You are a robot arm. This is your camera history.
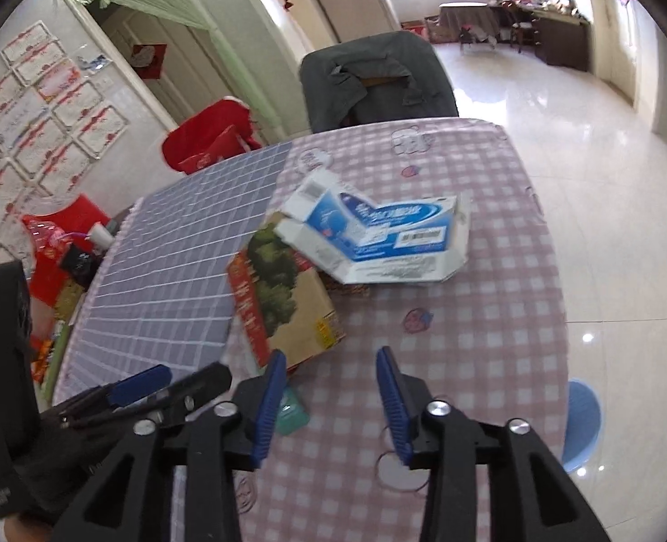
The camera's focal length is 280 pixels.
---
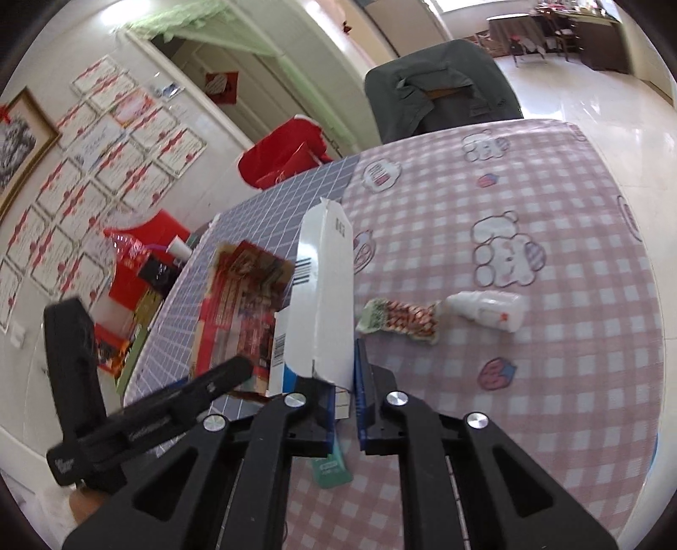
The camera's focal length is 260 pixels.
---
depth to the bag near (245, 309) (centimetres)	27.8
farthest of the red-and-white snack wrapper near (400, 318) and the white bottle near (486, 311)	red-and-white snack wrapper
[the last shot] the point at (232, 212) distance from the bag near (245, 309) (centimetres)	61.1
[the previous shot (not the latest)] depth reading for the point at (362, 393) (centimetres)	21.3
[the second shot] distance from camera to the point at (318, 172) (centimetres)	51.3
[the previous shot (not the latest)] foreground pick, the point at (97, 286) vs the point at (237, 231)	point at (237, 231)
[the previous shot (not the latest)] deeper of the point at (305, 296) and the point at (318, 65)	point at (318, 65)
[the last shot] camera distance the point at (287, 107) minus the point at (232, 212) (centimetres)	106.8
